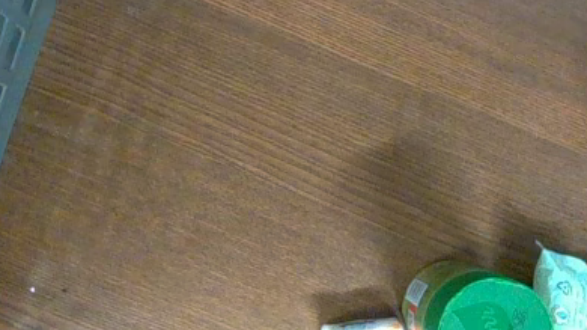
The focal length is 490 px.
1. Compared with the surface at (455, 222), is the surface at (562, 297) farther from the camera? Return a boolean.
false
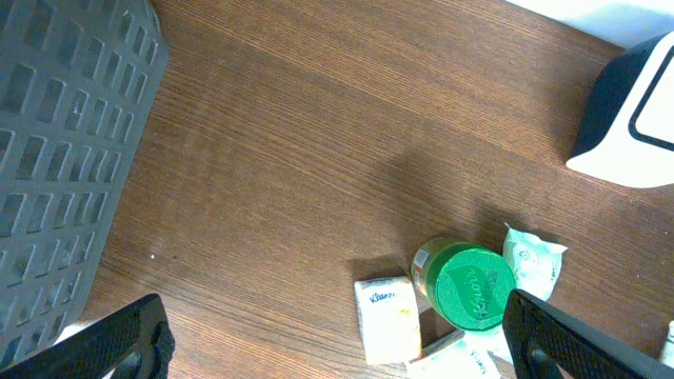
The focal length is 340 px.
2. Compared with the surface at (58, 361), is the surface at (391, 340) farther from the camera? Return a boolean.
true
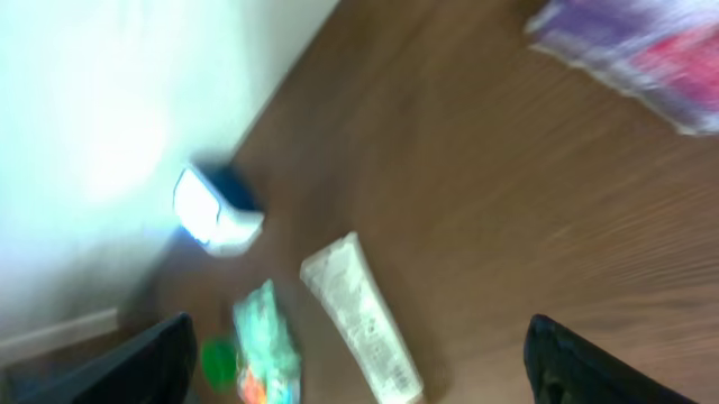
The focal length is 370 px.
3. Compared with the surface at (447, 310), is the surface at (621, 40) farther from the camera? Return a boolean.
false
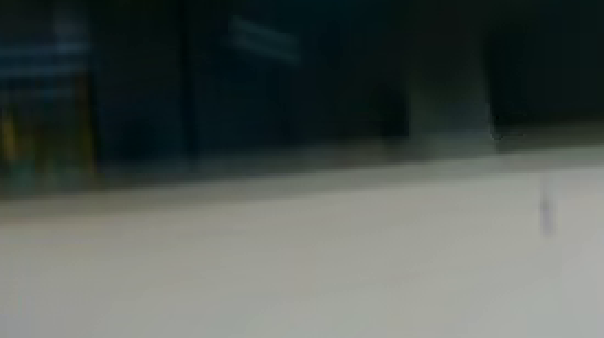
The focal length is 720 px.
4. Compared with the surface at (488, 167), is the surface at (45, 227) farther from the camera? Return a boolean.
false
